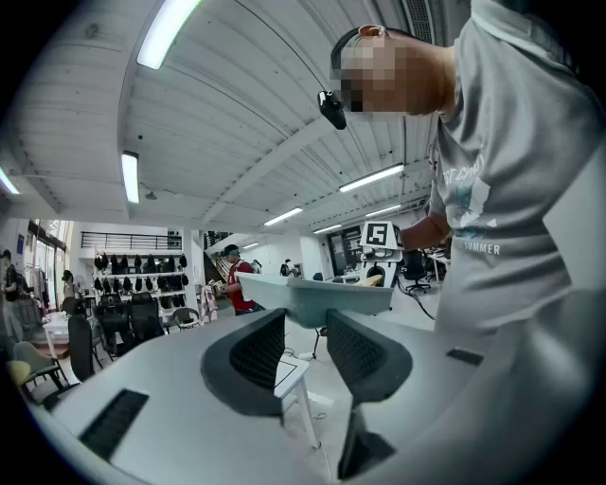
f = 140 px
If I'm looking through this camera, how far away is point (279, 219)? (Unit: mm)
3499 millimeters
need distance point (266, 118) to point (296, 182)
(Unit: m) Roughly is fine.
1.57 meters
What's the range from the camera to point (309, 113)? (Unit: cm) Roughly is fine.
135 centimeters
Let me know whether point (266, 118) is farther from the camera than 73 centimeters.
Yes
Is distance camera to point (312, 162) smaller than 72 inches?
No
